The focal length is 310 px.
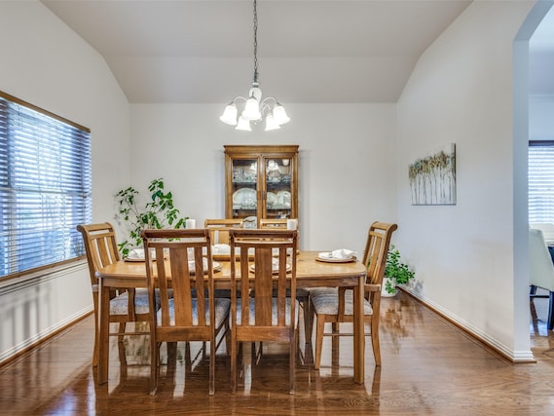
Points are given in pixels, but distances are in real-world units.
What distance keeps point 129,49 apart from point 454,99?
11.4ft

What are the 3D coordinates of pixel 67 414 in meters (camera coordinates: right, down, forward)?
(-1.13, 1.11, 1.65)

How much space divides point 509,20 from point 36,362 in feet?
13.7

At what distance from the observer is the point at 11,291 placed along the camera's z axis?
2.27m

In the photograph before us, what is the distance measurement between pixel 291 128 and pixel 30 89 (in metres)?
2.85

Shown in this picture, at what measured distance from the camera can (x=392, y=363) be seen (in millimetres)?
2135

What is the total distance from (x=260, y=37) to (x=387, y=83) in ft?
5.83

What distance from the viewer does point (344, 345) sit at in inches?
95.6

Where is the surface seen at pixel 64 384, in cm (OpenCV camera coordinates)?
(-133, 111, 192)

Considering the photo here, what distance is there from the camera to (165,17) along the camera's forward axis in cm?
295

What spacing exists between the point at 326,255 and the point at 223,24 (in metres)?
2.49

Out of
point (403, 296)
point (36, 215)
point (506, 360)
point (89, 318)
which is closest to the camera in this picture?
point (506, 360)

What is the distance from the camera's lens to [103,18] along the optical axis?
2.93m

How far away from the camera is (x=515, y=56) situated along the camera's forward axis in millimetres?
2134

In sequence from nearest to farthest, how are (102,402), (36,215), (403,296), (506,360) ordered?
(102,402) → (506,360) → (36,215) → (403,296)

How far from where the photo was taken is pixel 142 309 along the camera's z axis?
2.04 m

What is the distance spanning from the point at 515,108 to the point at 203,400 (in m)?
2.78

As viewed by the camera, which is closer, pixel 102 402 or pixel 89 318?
pixel 102 402

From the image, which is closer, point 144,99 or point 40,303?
point 40,303

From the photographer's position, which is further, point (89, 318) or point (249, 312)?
point (89, 318)

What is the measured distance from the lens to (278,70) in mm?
3813

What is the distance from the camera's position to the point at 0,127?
2227 millimetres

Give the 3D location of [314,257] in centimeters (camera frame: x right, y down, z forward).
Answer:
(30, 39, 240)
